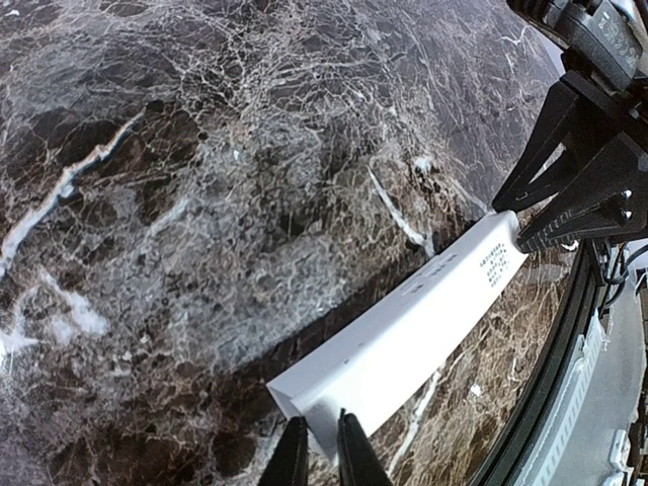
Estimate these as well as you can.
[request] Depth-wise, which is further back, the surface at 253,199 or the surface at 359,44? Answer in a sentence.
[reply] Of the surface at 253,199 and the surface at 359,44, the more distant from the viewpoint is the surface at 359,44.
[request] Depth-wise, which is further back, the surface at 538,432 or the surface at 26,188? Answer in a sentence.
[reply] Of the surface at 538,432 and the surface at 26,188, the more distant from the viewpoint is the surface at 538,432.
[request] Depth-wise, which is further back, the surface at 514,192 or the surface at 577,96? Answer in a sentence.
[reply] Of the surface at 514,192 and the surface at 577,96, the more distant from the viewpoint is the surface at 514,192.
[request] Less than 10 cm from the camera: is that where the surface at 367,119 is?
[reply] No
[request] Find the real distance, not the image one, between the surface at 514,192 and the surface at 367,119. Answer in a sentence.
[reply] Measured in 3D, the distance from the surface at 514,192 to the surface at 367,119 is 8.9 cm.
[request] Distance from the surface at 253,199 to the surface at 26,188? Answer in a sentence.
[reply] The straight-line distance between the surface at 26,188 and the surface at 253,199 is 7.9 cm.
